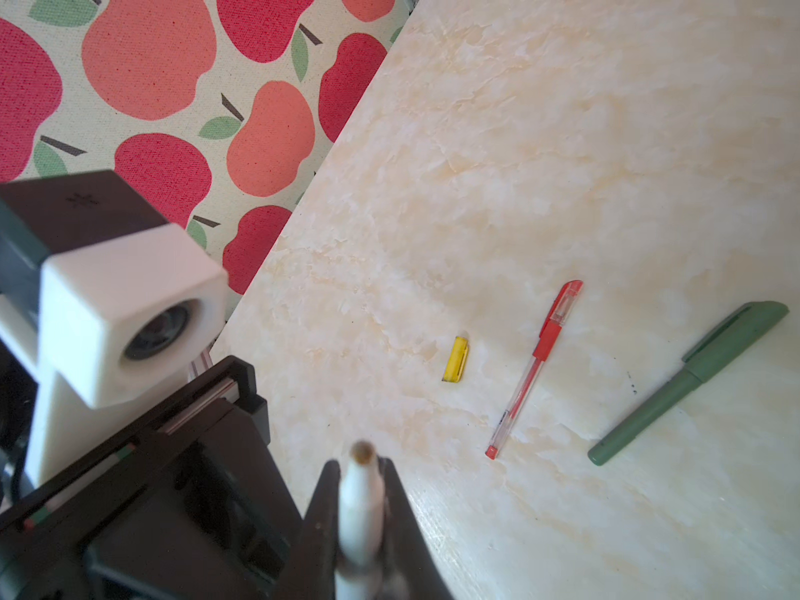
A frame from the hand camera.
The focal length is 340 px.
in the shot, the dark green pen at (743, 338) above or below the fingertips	above
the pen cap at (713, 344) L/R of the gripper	right
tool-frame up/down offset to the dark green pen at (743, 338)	down 1 inch
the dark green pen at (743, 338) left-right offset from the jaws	right 9 inches
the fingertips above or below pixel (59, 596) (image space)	above
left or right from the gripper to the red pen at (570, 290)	right
